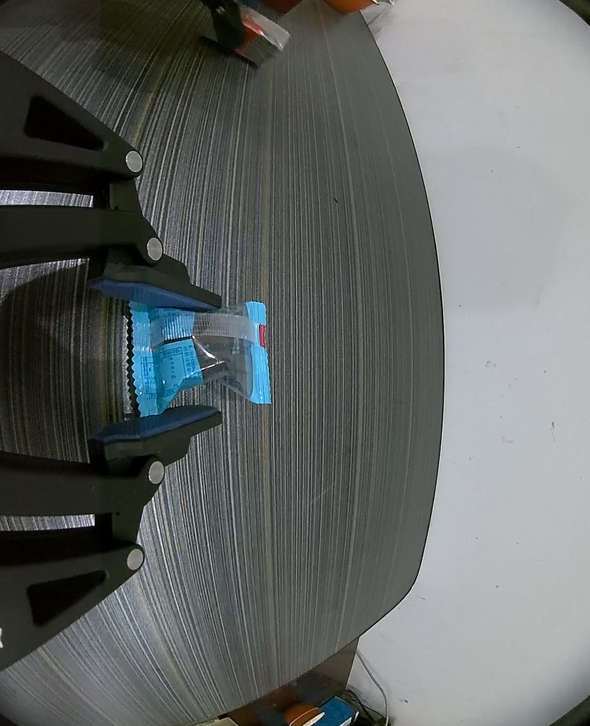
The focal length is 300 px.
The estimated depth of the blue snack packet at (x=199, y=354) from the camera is 10 centimeters.
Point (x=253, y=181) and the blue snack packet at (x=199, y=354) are 11 centimeters apart.
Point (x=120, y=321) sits 10 centimeters from the camera.
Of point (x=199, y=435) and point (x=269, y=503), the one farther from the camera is point (x=269, y=503).
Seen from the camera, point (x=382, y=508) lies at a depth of 23 centimeters.
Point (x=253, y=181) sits 14 centimeters from the camera.
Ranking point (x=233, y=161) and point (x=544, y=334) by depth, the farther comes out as point (x=544, y=334).
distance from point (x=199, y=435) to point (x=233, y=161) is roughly 14 centimeters
